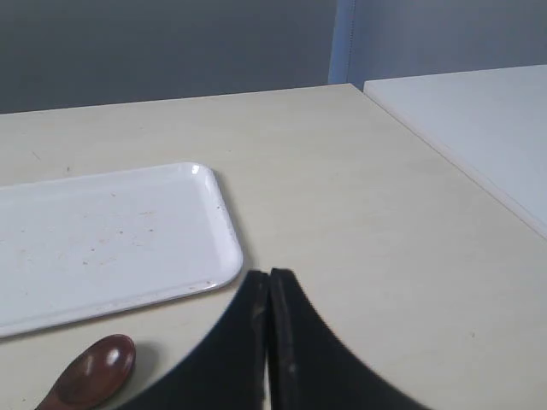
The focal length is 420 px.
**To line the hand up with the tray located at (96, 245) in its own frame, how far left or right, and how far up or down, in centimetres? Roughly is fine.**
16 centimetres to the left / 11 centimetres down

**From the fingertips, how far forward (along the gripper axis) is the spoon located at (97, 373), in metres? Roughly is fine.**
around 0.11 metres

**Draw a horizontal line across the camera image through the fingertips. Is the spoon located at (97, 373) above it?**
no

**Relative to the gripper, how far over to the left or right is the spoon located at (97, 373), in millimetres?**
110 millimetres to the left

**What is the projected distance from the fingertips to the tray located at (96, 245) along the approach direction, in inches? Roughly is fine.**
around 9 inches

